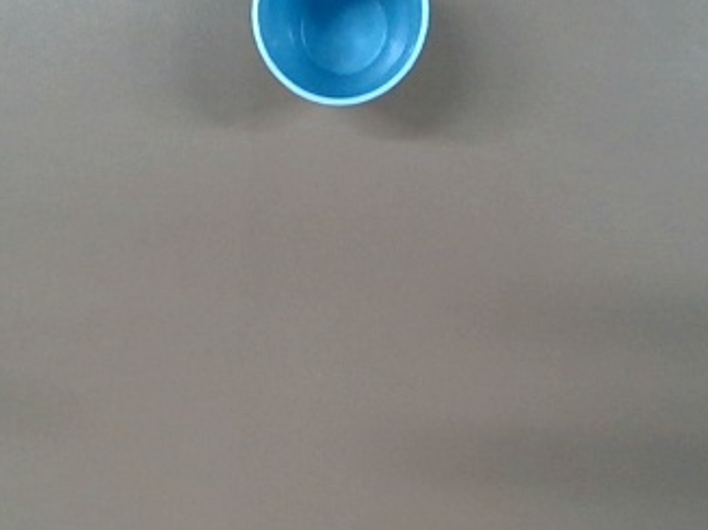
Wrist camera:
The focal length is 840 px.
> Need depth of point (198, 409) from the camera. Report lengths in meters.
0.526 meters.
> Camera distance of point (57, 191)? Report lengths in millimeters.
498 millimeters.
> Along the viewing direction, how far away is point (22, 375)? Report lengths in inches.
20.6 inches.
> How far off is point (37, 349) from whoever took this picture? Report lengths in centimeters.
51.8 centimeters.
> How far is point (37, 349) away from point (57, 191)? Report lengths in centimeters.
10.2 centimeters.
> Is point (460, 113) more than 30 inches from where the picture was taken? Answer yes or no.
No.
